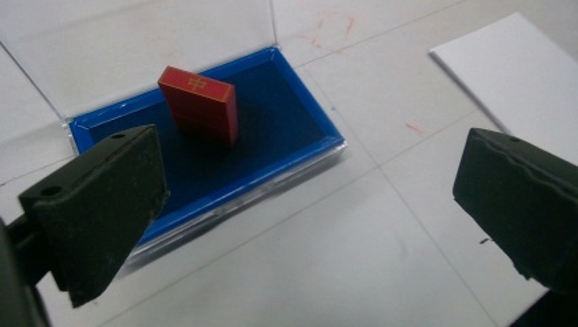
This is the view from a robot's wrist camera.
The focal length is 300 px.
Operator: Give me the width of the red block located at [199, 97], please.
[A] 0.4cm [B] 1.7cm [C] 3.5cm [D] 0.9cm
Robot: C
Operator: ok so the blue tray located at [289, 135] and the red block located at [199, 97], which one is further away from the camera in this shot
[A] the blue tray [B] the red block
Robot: A
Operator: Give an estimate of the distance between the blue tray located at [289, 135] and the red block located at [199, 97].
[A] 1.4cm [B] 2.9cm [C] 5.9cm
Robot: C
